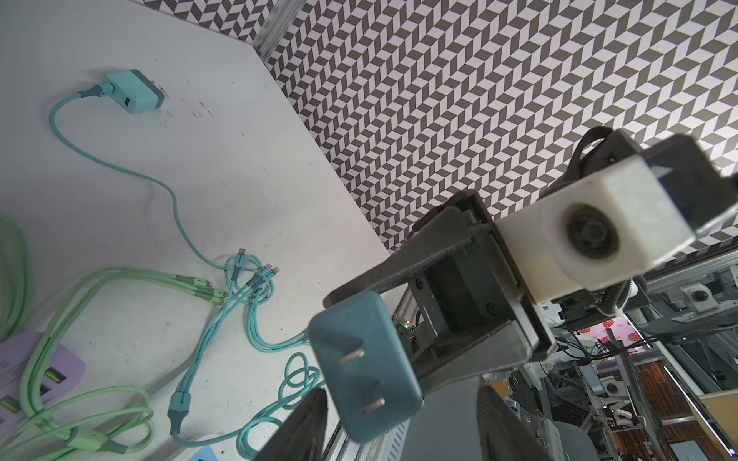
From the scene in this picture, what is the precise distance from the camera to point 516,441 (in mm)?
67

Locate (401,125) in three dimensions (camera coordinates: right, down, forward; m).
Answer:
(0.013, -0.319, 0.684)

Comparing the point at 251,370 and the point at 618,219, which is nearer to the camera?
the point at 618,219

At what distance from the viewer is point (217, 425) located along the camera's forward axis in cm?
28.2

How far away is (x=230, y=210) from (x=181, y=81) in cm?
23.7

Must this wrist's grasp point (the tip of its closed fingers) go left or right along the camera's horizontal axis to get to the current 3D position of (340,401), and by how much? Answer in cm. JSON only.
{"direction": "left", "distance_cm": 1.9}

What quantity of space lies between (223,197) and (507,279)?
0.440 m

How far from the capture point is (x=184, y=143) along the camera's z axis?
1.289 feet

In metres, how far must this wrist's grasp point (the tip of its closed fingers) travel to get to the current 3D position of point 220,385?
0.307

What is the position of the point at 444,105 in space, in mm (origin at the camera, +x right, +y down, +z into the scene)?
(116, -345, 639)

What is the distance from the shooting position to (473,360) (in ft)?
0.391

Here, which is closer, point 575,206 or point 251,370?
point 575,206

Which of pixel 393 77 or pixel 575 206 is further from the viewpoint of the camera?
pixel 393 77

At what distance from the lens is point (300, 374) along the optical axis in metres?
0.380

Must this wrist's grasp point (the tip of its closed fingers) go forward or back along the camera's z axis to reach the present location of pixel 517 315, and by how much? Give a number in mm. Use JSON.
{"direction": "forward", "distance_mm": 36}

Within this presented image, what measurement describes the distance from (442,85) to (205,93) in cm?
49.8

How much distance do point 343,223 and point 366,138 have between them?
255mm

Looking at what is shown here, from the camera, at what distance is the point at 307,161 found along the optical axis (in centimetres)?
62.8

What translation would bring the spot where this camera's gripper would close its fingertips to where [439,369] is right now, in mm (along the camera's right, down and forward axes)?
(19, -2, 22)

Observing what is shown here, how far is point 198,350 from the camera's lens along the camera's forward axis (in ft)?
0.961

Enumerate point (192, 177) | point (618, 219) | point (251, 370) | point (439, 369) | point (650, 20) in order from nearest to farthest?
1. point (618, 219)
2. point (439, 369)
3. point (251, 370)
4. point (192, 177)
5. point (650, 20)

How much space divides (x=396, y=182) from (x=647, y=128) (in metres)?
0.569

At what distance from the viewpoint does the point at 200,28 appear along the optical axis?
1.718 feet

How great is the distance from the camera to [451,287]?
161 mm

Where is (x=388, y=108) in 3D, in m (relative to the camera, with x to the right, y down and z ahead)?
(-0.023, -0.357, 0.677)

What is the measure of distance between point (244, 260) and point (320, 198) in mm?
261

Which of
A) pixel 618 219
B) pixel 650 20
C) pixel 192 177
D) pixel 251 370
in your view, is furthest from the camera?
pixel 650 20
